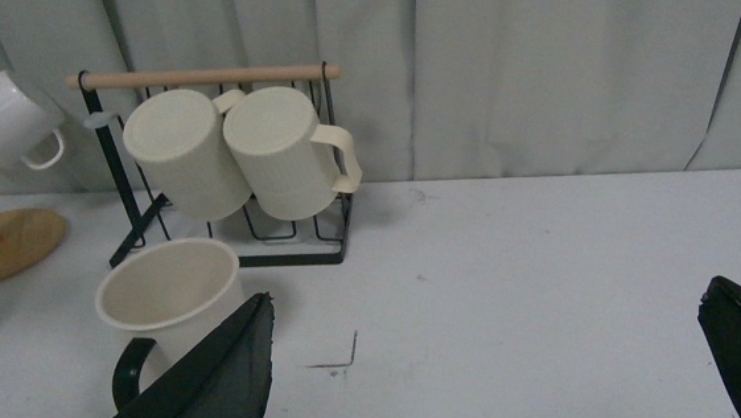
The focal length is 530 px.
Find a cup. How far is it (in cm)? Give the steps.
Pixel: (28, 119)
Opposite edges: (32, 89), (32, 168)
Span in pixels = 168 - 89 = 79 px
Actual span ≈ 7.8 cm
Depth = focal length · actual span / span in pixels = 530 · 7.8 / 79 = 52.3 cm
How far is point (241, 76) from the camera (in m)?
0.480
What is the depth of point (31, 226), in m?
0.549
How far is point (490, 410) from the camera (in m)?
0.372
